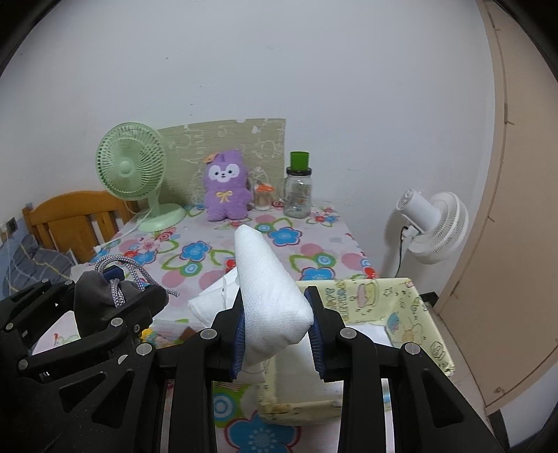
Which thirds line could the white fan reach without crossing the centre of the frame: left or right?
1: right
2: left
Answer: 1
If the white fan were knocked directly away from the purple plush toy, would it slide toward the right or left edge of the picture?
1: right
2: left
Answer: 1
